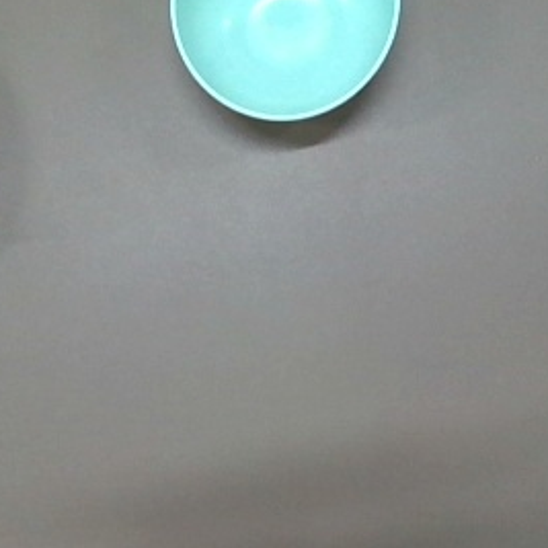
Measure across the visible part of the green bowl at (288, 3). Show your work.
Real span ~ 13.6 cm
Edges: (169, 3), (401, 3)
Span in the image = 401 - 169 = 232 px
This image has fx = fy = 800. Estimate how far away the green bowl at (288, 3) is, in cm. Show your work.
Distance from the camera = focal length * real span / span in the image = 800 * 13.6 / 232 = 46.9 cm
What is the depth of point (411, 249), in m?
0.522
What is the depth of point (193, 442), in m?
0.543
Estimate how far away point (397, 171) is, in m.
0.517
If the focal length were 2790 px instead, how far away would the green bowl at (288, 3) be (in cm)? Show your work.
Distance from the camera = focal length * real span / span in the image = 2790 * 13.6 / 232 = 163.6 cm
